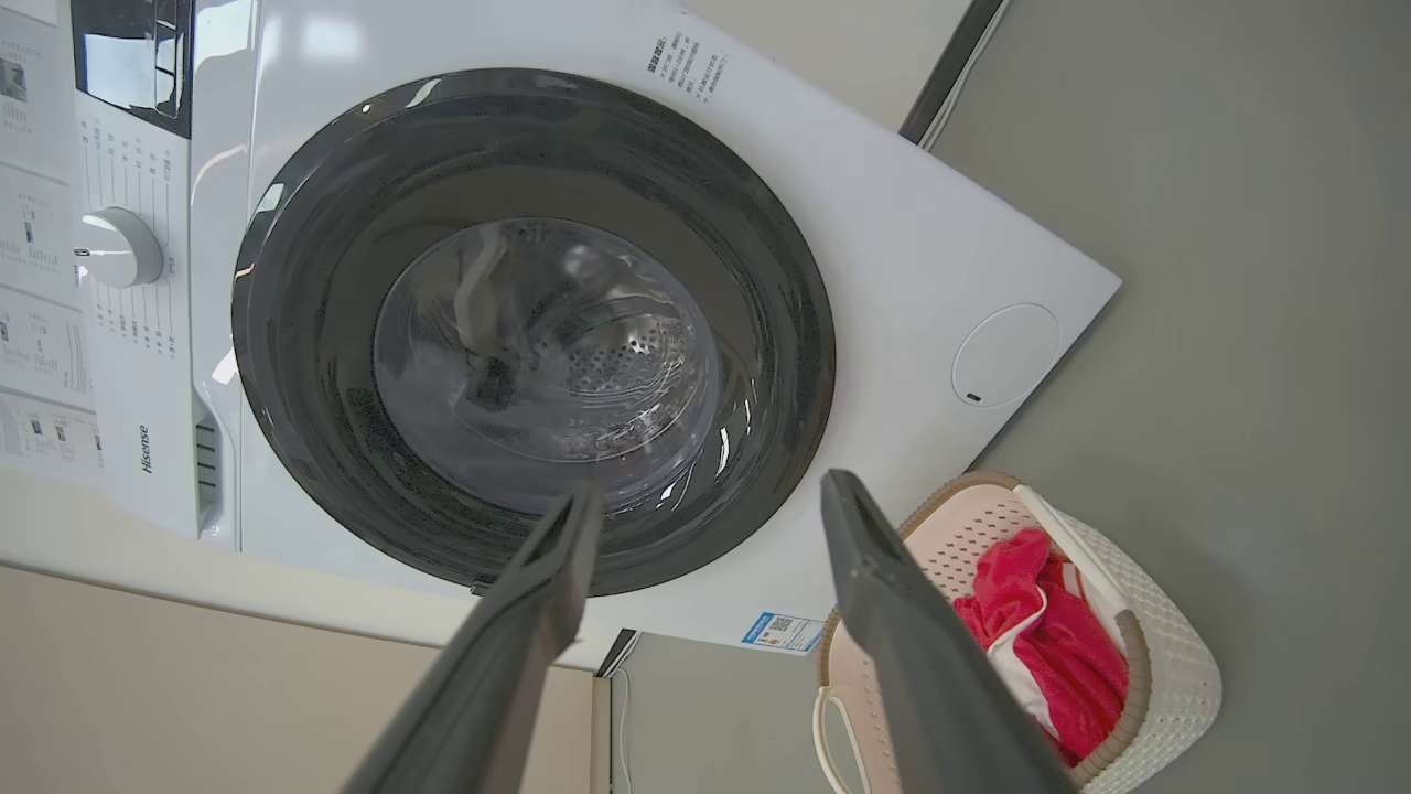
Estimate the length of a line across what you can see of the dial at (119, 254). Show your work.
Real size ~ 6.5 cm
Edge pixels: (119, 207), (119, 287)
Size in pixels = 287 - 207 = 80 px
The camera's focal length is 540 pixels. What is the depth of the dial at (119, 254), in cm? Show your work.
Distance from the camera = focal length * real size / size in pixels = 540 * 6.5 / 80 = 43.9 cm
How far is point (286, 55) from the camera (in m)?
0.359
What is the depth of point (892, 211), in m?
0.457
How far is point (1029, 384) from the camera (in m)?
0.585
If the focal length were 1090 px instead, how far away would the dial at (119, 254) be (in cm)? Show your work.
Distance from the camera = focal length * real size / size in pixels = 1090 * 6.5 / 80 = 88.6 cm
